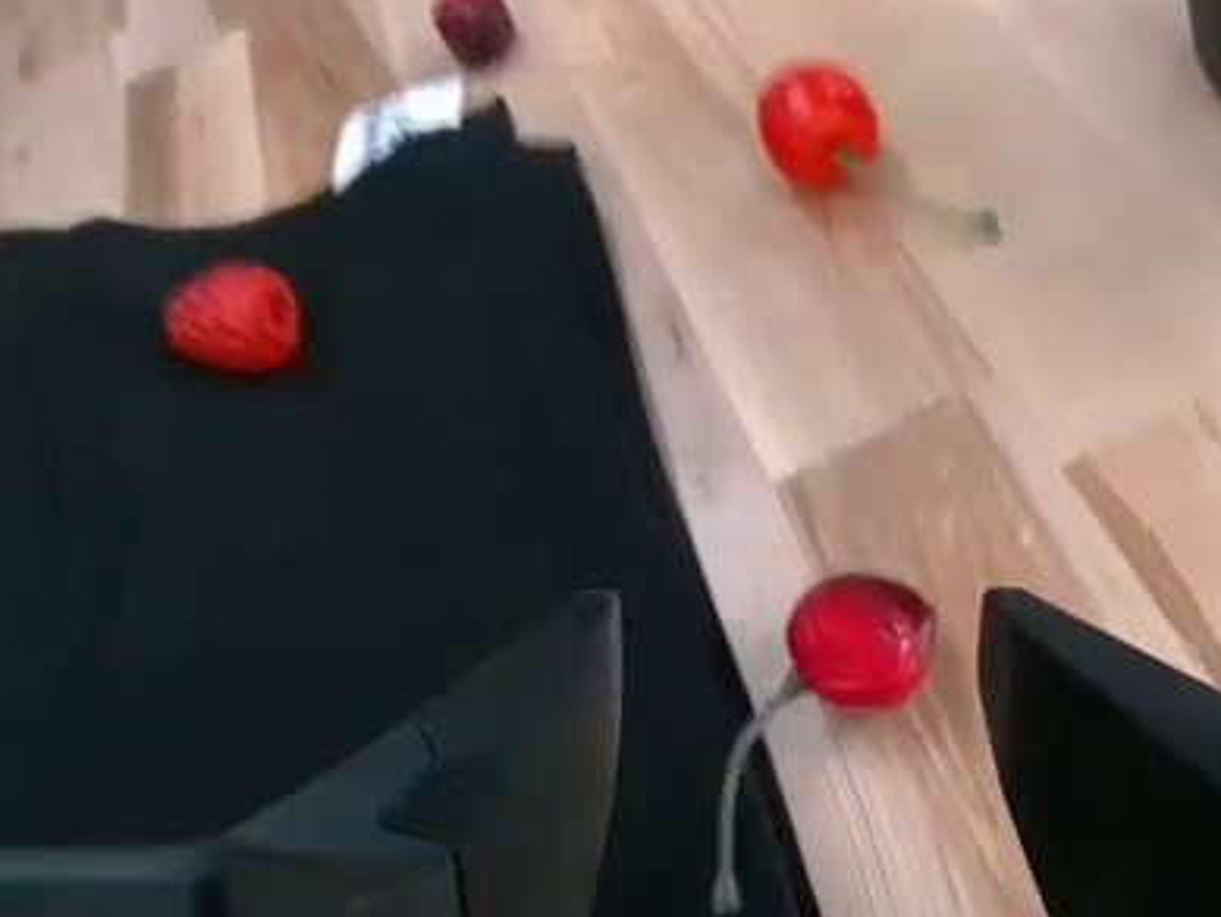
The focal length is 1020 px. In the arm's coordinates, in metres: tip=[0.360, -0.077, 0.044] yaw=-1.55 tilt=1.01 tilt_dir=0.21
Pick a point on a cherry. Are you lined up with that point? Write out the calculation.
Cherry: pixel (861, 623)
Where the gripper would land if it went straight down: (887, 779)
Error right in the picture ~ 0.000 m
Error up in the picture ~ 0.018 m
Picture right, in the arm's axes = (cos(yaw), sin(yaw)) = (cos(-1.55), sin(-1.55)) = (0.021, -1.000)
Picture up, in the arm's axes = (-sin(yaw), cos(yaw)) = (1.000, 0.021)
Move = error right * picture right + error up * picture up = 0.000 * (0.021, -1.000) + 0.018 * (1.000, 0.021) = (0.018, 0.000) m
Goal = tip + move = (0.360, -0.077) + (0.018, 0.000) = (0.378, -0.077) m
Distance to move = sqrt(0.018**2 + 0.000**2) = 0.018 m
Lined up (within 0.02 m)? 0.018 < 0.02, so yes
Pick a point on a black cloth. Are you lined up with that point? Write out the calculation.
Black cloth: pixel (233, 554)
Where the gripper would land if it went straight down: (887, 779)
Error right in the picture ~ -0.114 m
Error up in the picture ~ 0.046 m
Picture right, in the arm's axes = (cos(yaw), sin(yaw)) = (cos(-1.55), sin(-1.55)) = (0.021, -1.000)
Picture up, in the arm's axes = (-sin(yaw), cos(yaw)) = (1.000, 0.021)
Move = error right * picture right + error up * picture up = -0.114 * (0.021, -1.000) + 0.046 * (1.000, 0.021) = (0.044, 0.115) m
Goal = tip + move = (0.360, -0.077) + (0.044, 0.115) = (0.404, 0.038) m
Distance to move = sqrt(0.044**2 + 0.115**2) = 0.123 m
Lined up (within 0.02 m)? 0.123 >= 0.02, so no
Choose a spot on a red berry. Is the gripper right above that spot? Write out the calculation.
Red berry: pixel (233, 309)
Where the gripper would land if it went straight down: (887, 779)
Error right in the picture ~ -0.127 m
Error up in the picture ~ 0.105 m
Picture right, in the arm's axes = (cos(yaw), sin(yaw)) = (cos(-1.55), sin(-1.55)) = (0.021, -1.000)
Picture up, in the arm's axes = (-sin(yaw), cos(yaw)) = (1.000, 0.021)
Move = error right * picture right + error up * picture up = -0.127 * (0.021, -1.000) + 0.105 * (1.000, 0.021) = (0.102, 0.129) m
Goal = tip + move = (0.360, -0.077) + (0.102, 0.129) = (0.462, 0.052) m
Distance to move = sqrt(0.102**2 + 0.129**2) = 0.164 m
Lined up (within 0.02 m)? 0.164 >= 0.02, so no
